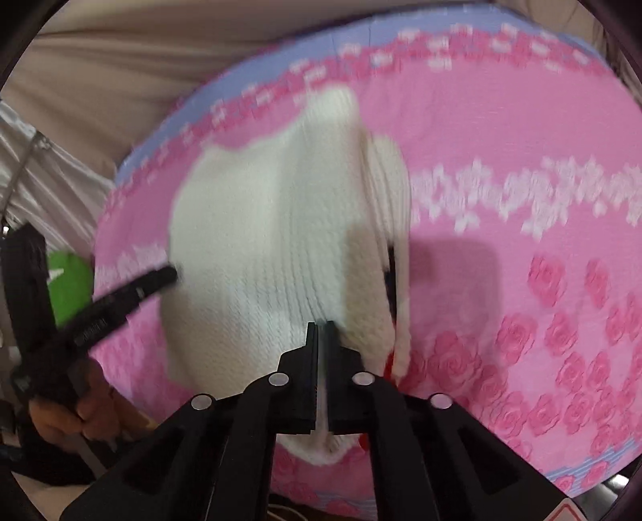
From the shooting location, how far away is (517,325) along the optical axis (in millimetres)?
124

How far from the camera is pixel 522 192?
0.140 m

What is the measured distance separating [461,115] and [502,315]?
0.183m

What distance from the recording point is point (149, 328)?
0.911 ft

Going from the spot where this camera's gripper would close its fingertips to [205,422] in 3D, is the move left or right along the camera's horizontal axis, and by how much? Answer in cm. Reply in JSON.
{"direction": "left", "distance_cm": 3.5}

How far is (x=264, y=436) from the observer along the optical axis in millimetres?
52

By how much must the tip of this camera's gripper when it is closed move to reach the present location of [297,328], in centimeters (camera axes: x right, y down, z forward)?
(-1.7, 0.0, 2.1)

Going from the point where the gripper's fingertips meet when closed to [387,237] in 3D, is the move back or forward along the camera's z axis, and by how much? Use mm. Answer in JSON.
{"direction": "forward", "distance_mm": 30}

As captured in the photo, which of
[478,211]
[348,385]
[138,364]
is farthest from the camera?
[138,364]

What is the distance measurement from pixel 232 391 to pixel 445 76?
1.236ft

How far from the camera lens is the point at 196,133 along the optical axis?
0.384 meters

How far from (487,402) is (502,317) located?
0.058 metres

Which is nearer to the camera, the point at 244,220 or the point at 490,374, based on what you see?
the point at 490,374

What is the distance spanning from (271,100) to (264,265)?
282 mm

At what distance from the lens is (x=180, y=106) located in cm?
52.0

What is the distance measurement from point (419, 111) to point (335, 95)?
93 mm

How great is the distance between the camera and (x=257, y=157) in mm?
210

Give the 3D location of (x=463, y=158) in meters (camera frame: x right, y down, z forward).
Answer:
(0.118, -0.093, 0.167)

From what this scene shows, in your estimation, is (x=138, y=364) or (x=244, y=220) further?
(x=138, y=364)

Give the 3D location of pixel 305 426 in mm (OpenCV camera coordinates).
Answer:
(-5, 48, 64)

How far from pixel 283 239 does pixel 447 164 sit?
146 mm

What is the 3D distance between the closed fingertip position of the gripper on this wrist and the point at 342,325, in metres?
0.012

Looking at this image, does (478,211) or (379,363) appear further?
(478,211)

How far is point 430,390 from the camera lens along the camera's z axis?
5.47 inches

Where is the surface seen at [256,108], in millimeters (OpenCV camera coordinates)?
(-101, -249, 311)

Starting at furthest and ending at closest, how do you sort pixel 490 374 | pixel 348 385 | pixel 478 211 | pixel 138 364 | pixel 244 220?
pixel 138 364, pixel 244 220, pixel 478 211, pixel 490 374, pixel 348 385

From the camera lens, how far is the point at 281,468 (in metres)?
0.158
